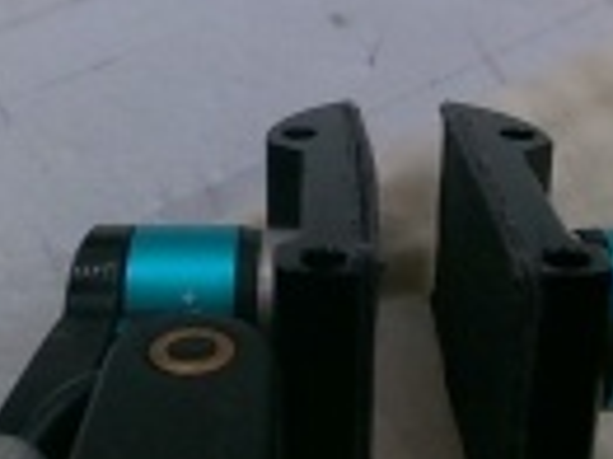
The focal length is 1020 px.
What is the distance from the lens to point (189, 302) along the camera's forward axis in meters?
0.082

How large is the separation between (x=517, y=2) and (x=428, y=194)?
0.037 meters

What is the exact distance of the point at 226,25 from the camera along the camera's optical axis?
0.423 feet

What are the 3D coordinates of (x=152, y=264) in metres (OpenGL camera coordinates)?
(-0.013, -0.003, -0.083)

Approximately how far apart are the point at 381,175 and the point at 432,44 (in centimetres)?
2.3

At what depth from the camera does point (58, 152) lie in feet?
0.397

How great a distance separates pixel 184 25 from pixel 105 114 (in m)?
0.016

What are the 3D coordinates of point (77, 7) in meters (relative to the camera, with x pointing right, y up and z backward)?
(-0.030, 0.029, -0.129)

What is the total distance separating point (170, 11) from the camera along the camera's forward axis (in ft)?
0.425

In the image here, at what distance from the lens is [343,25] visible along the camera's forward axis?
0.425 feet

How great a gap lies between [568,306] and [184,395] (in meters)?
0.028

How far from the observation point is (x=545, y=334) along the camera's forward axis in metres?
0.075

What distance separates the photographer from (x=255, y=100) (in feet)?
0.409

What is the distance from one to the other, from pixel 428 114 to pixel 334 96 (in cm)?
1.2

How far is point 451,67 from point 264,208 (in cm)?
3.1

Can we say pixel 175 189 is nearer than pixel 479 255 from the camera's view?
No

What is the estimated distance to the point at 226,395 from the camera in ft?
0.215

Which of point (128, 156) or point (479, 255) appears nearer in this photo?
point (479, 255)

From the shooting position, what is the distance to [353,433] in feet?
0.260

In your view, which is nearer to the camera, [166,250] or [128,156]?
[166,250]

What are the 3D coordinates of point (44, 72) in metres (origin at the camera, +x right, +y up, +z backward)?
(-0.033, 0.020, -0.125)
